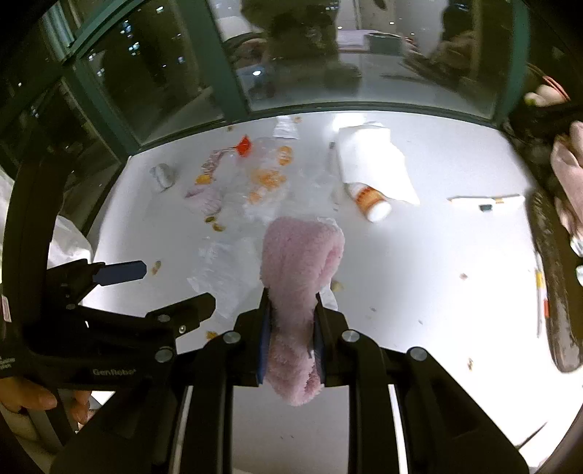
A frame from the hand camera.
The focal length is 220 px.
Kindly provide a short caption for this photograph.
Gripper holding a fuzzy pink item
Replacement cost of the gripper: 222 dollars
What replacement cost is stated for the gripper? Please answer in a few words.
222 dollars
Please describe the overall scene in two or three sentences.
A black gripper holds a fuzzy pink item above a white surface. Several other items, including clear plastic, a white cloth or paper and an orange and white cylindrical object, lie on the surface. Panels in a dark green frame stand along the far side, and small bright reflections are scattered across the view.
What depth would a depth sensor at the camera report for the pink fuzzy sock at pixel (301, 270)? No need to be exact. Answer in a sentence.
The pink fuzzy sock at pixel (301, 270) sits 10 cm from the camera.
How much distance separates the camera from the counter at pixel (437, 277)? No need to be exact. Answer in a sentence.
The counter at pixel (437, 277) has a depth from the camera of 27 cm.
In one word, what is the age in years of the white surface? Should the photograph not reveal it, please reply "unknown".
Unknown
